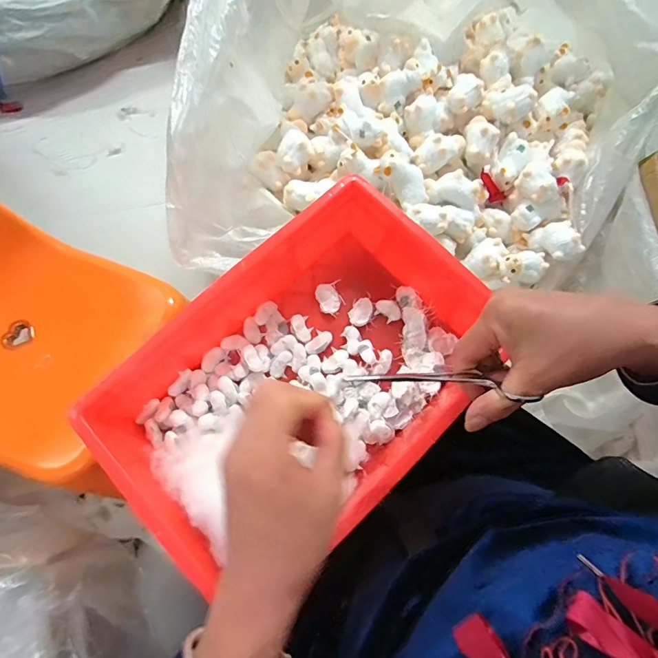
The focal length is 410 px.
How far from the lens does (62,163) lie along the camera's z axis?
113.6 centimetres

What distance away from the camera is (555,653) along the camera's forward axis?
0.22 meters

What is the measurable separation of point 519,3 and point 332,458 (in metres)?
1.24

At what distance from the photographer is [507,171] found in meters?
0.95

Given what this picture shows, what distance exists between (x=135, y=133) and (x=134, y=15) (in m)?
0.34

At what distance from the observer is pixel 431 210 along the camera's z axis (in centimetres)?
84.2

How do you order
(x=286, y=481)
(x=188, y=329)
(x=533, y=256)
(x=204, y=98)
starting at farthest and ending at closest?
(x=533, y=256) > (x=204, y=98) > (x=188, y=329) > (x=286, y=481)

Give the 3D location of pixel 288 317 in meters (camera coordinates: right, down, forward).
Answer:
(-0.048, -0.013, 0.480)

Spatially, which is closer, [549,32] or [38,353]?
[38,353]

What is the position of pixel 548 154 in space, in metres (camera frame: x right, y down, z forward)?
(0.508, -0.403, 0.946)

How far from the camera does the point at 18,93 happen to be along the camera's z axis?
3.971ft

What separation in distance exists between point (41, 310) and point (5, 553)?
0.35 meters

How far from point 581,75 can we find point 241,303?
112.5 centimetres

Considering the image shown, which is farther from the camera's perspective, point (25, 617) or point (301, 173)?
point (301, 173)

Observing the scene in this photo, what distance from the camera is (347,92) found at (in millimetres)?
934

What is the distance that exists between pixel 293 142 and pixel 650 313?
0.77 metres

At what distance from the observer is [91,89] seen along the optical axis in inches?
50.07

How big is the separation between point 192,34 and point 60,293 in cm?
45.0

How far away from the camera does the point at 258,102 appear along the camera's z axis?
2.441 ft

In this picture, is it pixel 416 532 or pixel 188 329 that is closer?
pixel 416 532

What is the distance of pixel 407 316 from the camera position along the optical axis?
47.2 centimetres

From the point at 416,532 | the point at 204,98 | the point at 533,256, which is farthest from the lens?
the point at 533,256

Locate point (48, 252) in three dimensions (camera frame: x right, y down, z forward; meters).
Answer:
(-0.441, -0.120, 0.644)
